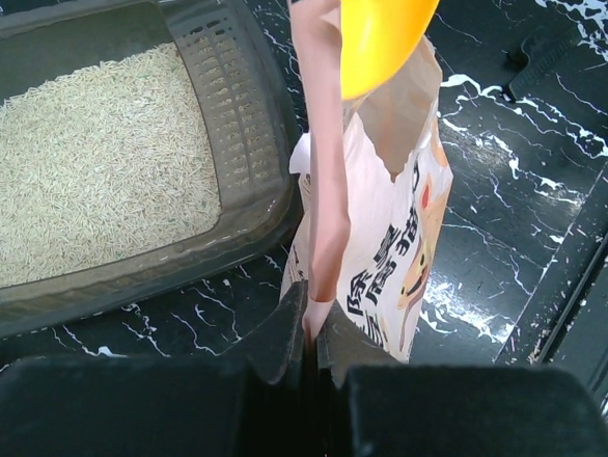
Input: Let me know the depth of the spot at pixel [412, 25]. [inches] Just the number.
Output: 6.6
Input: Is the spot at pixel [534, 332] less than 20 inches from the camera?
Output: yes
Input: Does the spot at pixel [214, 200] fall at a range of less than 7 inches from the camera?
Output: no
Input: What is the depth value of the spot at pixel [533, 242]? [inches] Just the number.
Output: 15.4
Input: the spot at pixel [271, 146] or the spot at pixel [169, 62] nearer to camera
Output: spot at pixel [271, 146]
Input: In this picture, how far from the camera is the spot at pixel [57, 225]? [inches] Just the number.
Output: 15.6
